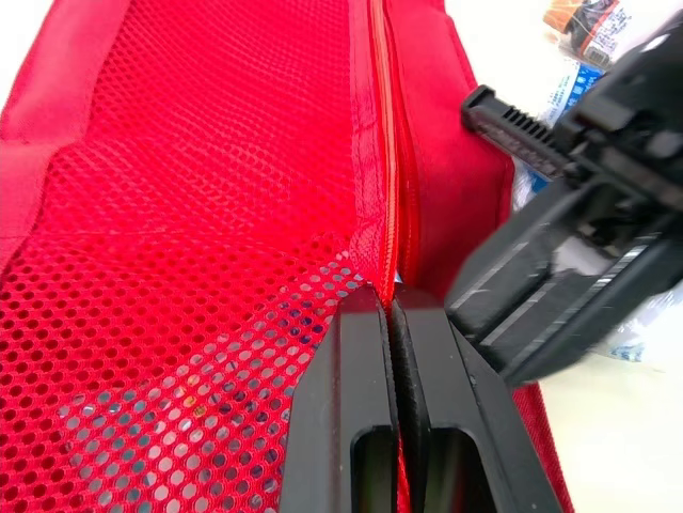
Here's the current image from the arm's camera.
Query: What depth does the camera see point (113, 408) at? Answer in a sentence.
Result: The depth of point (113, 408) is 110 millimeters.
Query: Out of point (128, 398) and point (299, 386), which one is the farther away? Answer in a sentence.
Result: Between point (128, 398) and point (299, 386), the greater distance from the camera belongs to point (128, 398).
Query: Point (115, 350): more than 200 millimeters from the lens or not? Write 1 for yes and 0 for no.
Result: 0
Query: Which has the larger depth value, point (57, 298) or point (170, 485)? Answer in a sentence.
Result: Out of point (57, 298) and point (170, 485), the one further from the camera is point (57, 298).
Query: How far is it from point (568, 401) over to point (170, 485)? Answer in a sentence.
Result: A string stretched from point (568, 401) to point (170, 485) would measure 113 millimeters.
